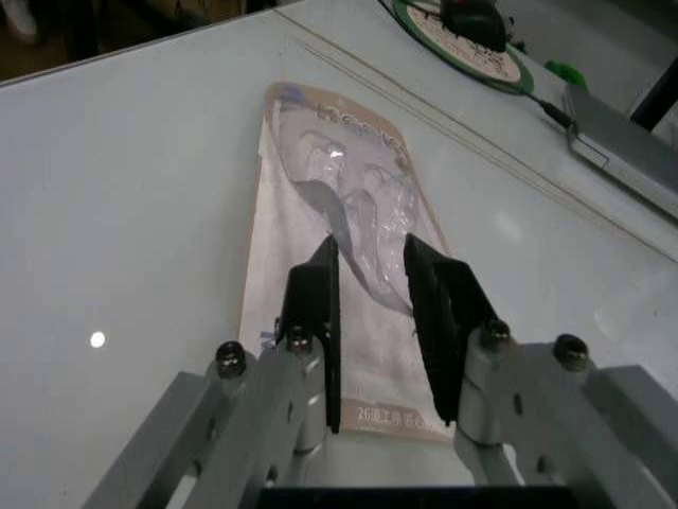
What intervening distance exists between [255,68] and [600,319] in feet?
0.869

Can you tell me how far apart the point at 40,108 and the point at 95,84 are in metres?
0.030

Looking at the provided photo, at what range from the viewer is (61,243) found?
0.425 ft

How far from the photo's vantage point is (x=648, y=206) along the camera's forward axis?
0.351 metres

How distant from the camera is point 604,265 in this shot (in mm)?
256

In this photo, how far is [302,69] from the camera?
274 mm

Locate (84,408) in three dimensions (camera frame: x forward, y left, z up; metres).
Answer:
(0.103, 0.077, -0.035)

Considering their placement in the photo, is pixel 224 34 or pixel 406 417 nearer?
pixel 406 417

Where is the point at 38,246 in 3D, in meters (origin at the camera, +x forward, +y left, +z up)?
(0.126, 0.111, 0.003)

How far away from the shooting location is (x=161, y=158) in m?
0.171

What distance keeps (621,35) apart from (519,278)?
2190mm

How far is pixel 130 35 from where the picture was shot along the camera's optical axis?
5.440 feet

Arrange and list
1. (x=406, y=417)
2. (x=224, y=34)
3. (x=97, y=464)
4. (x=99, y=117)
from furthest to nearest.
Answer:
(x=224, y=34)
(x=99, y=117)
(x=406, y=417)
(x=97, y=464)

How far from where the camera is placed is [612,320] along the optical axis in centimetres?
22.0

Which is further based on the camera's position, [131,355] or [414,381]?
[414,381]

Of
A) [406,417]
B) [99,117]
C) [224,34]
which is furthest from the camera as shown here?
[224,34]

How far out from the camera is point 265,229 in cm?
16.0

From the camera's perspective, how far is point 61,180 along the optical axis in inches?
5.69

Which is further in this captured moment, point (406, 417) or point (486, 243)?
point (486, 243)

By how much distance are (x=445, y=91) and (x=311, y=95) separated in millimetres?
180

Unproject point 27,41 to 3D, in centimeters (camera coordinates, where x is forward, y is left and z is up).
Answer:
(139.9, 128.2, 66.2)

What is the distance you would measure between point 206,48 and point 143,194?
12.7cm
